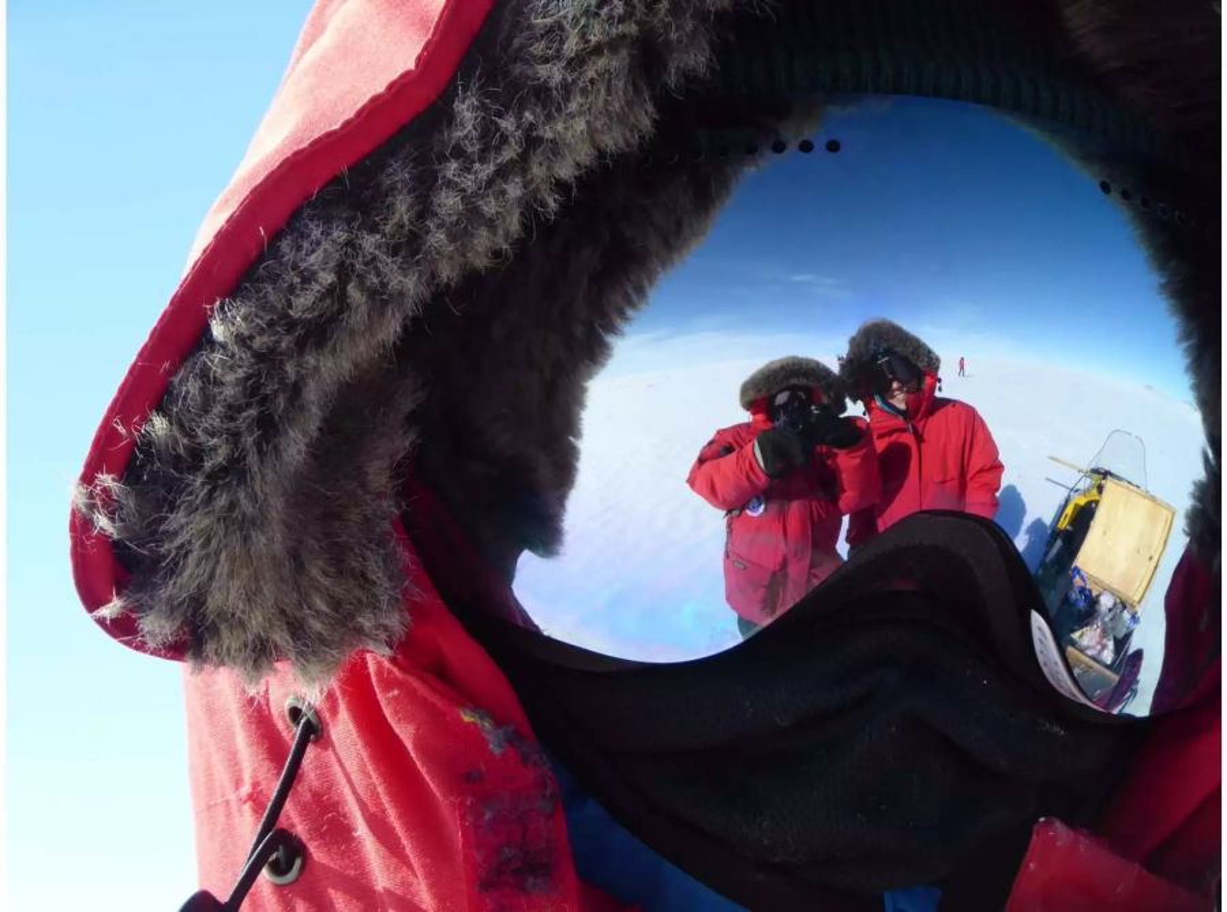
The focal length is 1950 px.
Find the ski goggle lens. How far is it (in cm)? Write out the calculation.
Position in the image: (967, 315)
Opposite edges: (520, 560), (1196, 233)
Size in the image = sqrt((1196 - 520)^2 + (560 - 233)^2) = 751 px
True size ≈ 16.0 cm
Distance from the camera = focal length * true size / size in the image = 1950 * 16.0 / 751 = 41.5 cm
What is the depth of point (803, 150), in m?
0.418
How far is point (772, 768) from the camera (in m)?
0.434
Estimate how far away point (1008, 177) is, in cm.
42.1
